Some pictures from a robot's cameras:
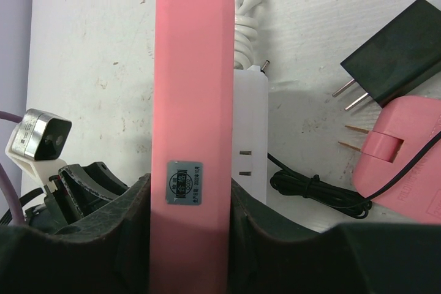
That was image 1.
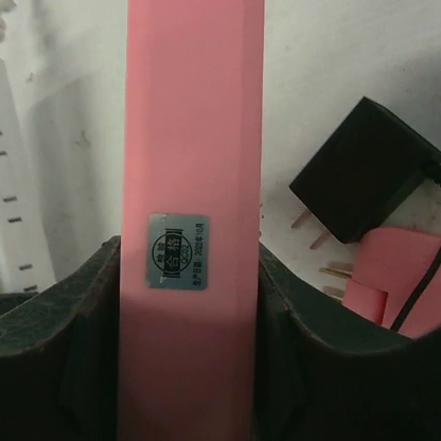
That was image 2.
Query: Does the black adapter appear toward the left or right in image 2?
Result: right
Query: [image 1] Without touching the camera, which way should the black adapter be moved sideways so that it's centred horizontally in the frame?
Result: left
